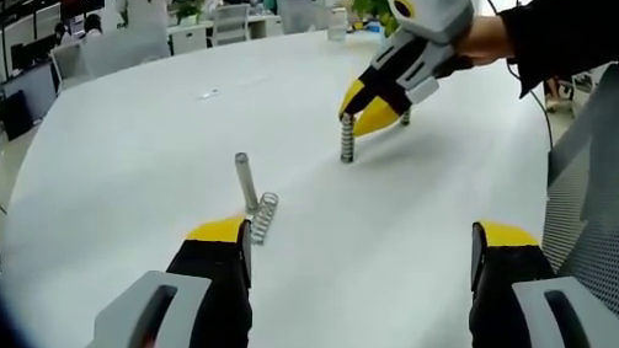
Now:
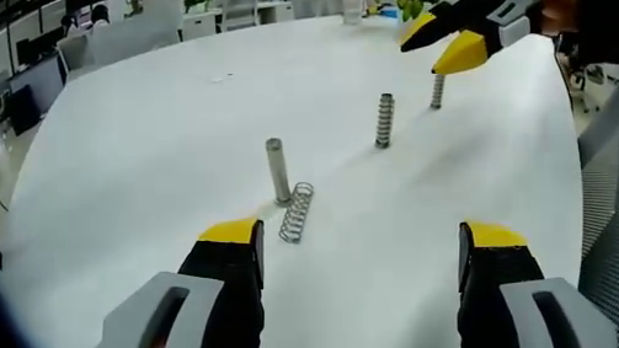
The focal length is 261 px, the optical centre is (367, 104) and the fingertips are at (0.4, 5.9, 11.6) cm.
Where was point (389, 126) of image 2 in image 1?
[352, 142]
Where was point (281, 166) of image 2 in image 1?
[248, 178]
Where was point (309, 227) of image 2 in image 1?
[273, 232]
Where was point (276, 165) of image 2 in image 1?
[244, 176]
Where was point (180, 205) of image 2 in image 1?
[167, 210]
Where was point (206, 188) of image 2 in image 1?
[188, 195]
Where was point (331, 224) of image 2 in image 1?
[296, 230]
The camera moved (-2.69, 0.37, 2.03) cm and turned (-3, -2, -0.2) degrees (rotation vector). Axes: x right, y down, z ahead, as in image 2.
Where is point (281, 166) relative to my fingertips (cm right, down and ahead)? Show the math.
Same point in image 1: (248, 178)
Lens distortion: too large to triangulate
Depth by eye ≈ 17.6 cm
Right of the camera ≈ -6.2 cm
Down from the camera ≈ 4.5 cm
Offset = (right, down, depth) - fingertips = (-6.2, 4.5, 17.6) - (0.4, 5.9, 11.6) = (-6.6, -1.4, 6.0) cm
Would closing now pinch that exact spot? no
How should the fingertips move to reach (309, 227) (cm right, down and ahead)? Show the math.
Same point in image 1: (273, 232)
Lens distortion: too large to triangulate
Depth by eye ≈ 17.4 cm
Right of the camera ≈ -4.3 cm
Down from the camera ≈ 9.1 cm
Offset = (right, down, depth) - fingertips = (-4.3, 9.1, 17.4) - (0.4, 5.9, 11.6) = (-4.7, 3.2, 5.8) cm
Would closing now pinch that exact spot? no
